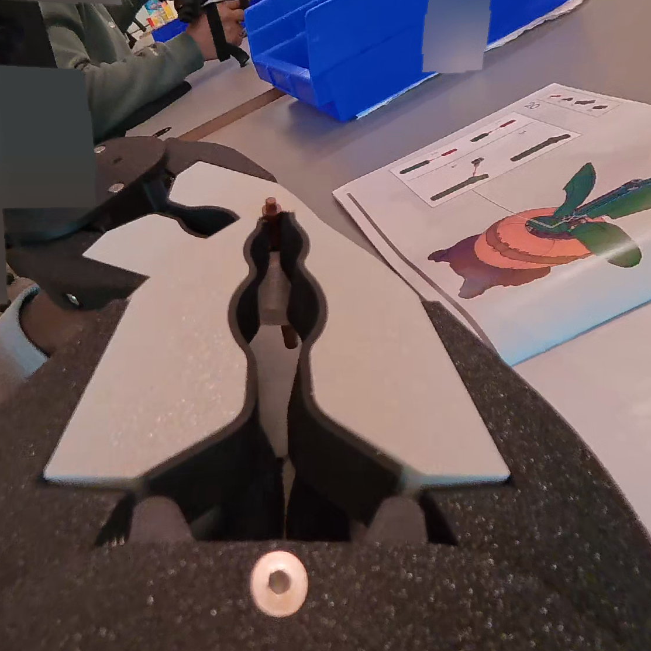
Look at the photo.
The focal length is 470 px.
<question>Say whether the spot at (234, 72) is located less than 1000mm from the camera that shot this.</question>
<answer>yes</answer>
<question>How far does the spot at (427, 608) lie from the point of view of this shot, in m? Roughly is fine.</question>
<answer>Its depth is about 0.05m.</answer>
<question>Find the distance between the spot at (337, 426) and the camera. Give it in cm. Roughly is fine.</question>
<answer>7cm or so.</answer>
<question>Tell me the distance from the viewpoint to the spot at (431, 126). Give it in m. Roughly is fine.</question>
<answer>I'd say 0.36m.</answer>
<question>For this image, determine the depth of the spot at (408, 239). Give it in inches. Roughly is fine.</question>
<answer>The depth is 10in.</answer>
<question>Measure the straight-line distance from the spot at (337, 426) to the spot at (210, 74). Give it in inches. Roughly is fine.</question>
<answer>The distance is about 38in.</answer>
